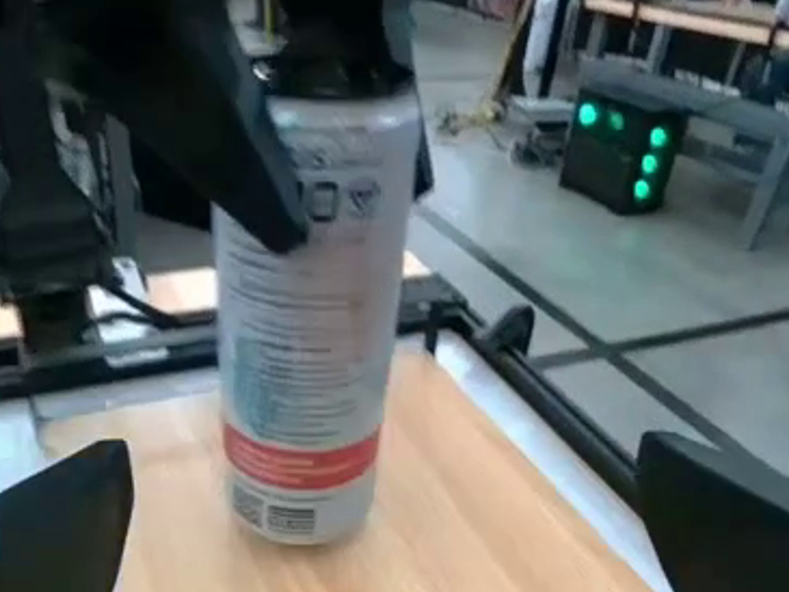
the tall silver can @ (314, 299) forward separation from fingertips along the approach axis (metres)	0.099
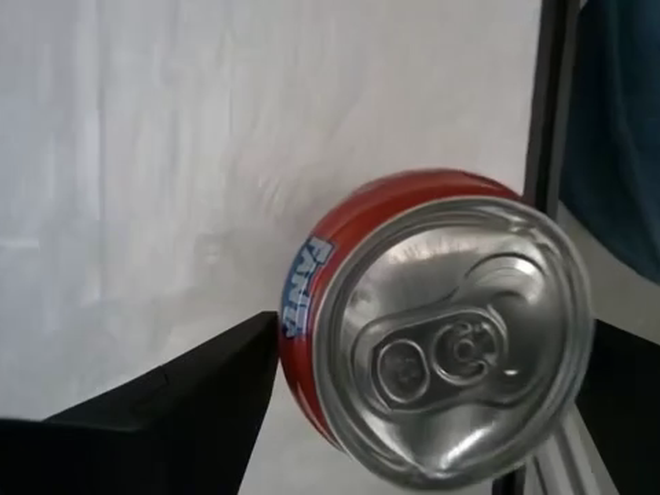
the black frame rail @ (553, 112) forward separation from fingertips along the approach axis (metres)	0.121
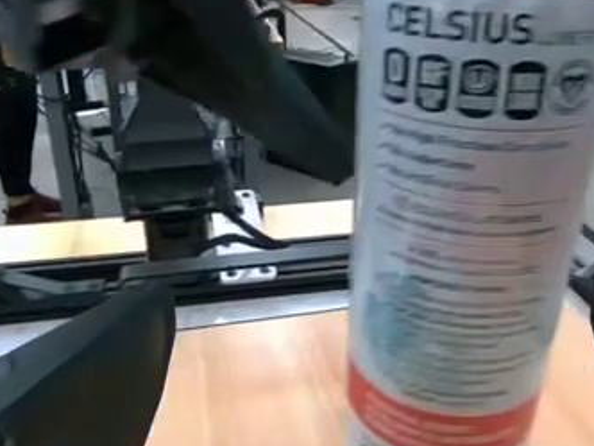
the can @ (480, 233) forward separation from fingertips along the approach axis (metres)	0.022
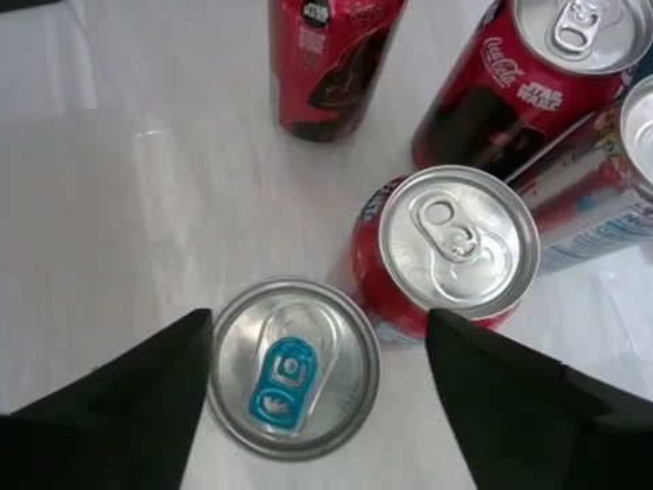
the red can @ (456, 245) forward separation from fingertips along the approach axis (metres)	0.042
